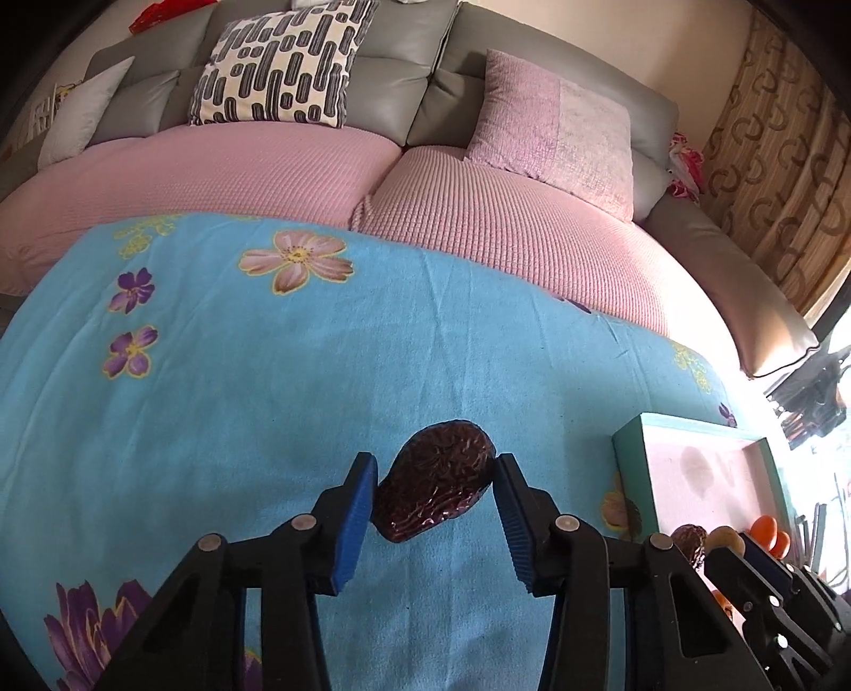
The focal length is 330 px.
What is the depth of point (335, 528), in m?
0.077
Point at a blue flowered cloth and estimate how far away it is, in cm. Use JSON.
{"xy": [196, 372], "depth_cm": 14.8}
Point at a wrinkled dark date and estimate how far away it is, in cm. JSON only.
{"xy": [441, 471], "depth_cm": 11.7}
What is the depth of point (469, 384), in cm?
19.9
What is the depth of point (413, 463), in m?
0.120
